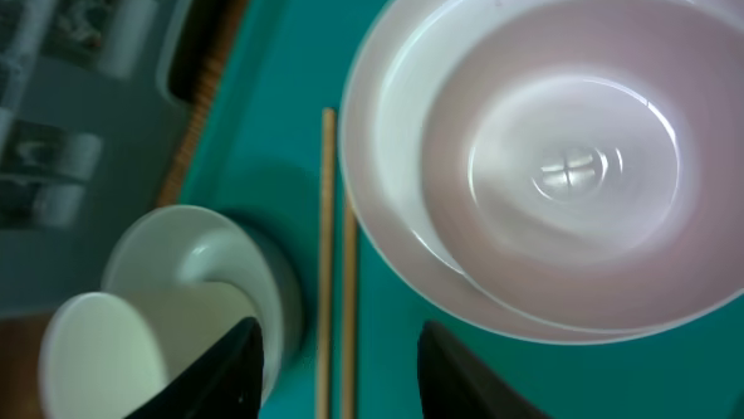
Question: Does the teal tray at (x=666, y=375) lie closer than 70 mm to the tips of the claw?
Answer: no

